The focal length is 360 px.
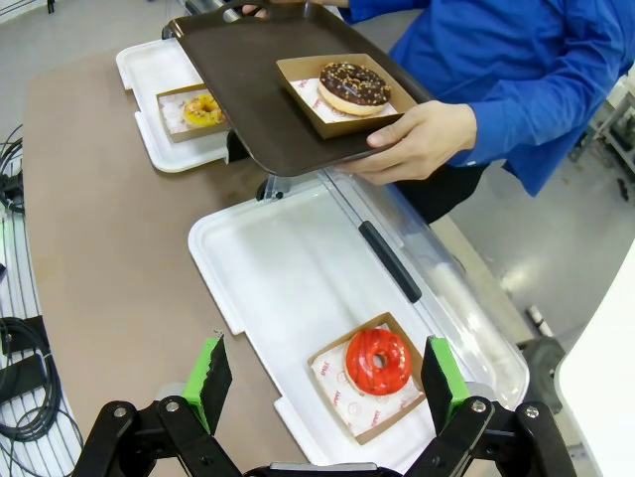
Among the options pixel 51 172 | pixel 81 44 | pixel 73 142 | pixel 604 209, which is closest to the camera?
pixel 51 172

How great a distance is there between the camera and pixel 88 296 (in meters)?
0.441

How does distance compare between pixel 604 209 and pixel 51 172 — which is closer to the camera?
pixel 51 172

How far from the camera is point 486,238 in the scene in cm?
191.6

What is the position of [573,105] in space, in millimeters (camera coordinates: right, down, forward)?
(382, -209, 410)

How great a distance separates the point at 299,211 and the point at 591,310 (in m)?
2.295

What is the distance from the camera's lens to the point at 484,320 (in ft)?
1.765

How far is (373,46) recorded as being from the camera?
510 millimetres

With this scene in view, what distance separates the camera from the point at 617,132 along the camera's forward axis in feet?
10.482

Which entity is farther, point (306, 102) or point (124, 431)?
point (306, 102)

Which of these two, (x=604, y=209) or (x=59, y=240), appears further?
(x=604, y=209)

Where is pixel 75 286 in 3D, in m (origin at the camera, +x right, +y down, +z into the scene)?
(-0.355, 0.059, 0.442)

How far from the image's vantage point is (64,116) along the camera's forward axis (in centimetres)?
59.1

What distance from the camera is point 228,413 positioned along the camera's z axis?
0.413 m

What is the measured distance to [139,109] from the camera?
2.086 ft

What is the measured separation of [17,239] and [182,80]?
20.04 inches

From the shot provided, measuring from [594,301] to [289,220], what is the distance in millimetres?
2380

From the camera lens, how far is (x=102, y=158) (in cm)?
56.0

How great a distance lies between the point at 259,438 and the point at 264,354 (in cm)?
11.2

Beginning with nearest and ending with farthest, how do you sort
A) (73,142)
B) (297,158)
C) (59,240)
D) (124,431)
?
(124,431)
(297,158)
(59,240)
(73,142)

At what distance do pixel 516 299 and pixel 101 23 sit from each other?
11.936 ft

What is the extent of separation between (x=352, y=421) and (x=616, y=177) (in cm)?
425.1

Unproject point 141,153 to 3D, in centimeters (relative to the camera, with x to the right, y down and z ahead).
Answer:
(-32.0, -16.8, 58.4)
